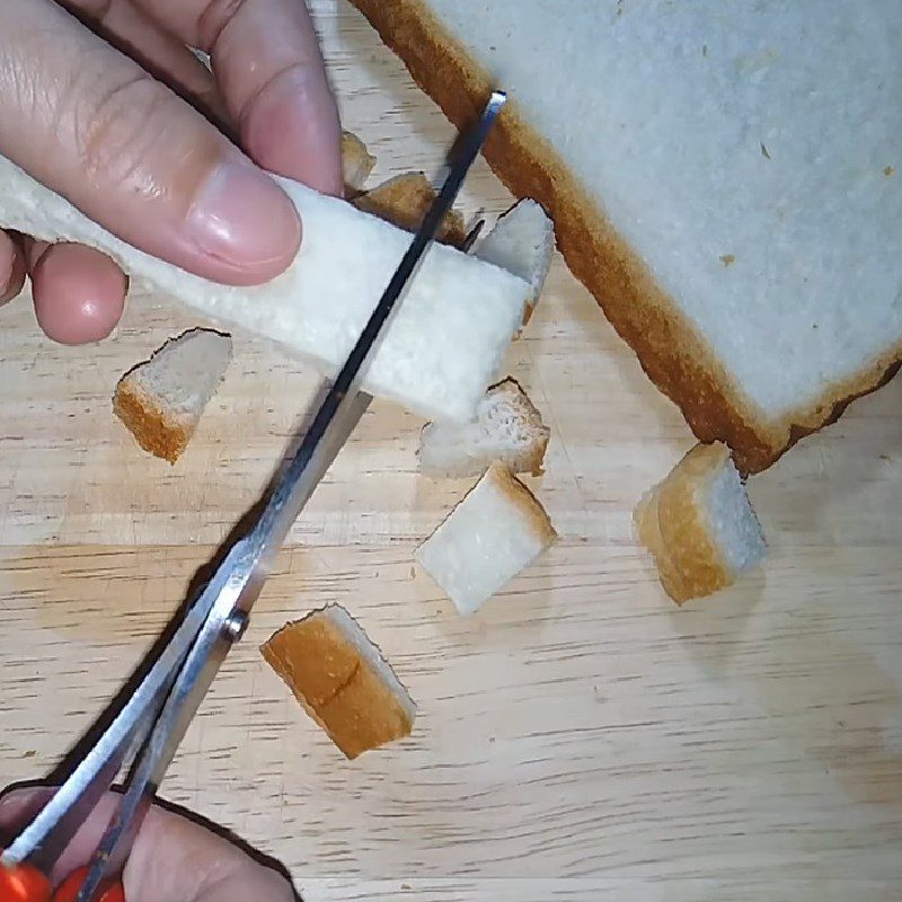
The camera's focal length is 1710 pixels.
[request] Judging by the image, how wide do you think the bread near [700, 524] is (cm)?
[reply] 2.0 cm.
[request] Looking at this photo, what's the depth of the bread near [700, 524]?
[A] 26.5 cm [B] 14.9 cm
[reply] A
